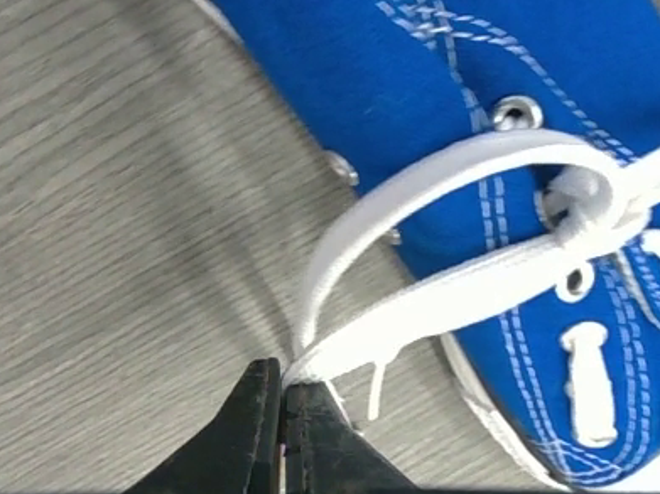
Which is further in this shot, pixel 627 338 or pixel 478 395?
pixel 478 395

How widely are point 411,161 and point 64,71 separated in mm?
80

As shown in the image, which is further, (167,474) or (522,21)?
(522,21)

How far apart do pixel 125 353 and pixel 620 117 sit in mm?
130

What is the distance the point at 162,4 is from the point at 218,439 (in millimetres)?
101

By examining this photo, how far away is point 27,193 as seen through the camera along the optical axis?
162 millimetres

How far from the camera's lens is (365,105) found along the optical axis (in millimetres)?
123

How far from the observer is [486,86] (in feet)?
0.48

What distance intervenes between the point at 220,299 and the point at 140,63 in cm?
6.0

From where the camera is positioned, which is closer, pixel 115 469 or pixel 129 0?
pixel 129 0

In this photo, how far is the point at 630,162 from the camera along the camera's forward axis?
0.17 meters

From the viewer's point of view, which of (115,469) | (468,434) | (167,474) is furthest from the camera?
(468,434)

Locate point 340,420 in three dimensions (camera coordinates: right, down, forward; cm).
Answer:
(0.1, 2.6, 10.8)

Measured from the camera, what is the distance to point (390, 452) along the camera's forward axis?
0.22 metres

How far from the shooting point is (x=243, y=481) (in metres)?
0.08

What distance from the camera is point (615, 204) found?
0.14 metres

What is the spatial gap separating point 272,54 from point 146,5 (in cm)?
4.9

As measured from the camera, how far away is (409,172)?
0.417 feet

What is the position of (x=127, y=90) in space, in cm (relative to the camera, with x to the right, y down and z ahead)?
(-4.5, -3.5, 16.2)

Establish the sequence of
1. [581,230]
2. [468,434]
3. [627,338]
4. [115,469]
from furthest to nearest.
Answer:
[468,434] > [115,469] > [627,338] > [581,230]

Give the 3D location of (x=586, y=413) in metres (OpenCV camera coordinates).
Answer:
(0.060, 0.039, 0.171)

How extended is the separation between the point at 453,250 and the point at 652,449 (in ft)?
0.28

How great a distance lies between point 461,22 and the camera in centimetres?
14.2
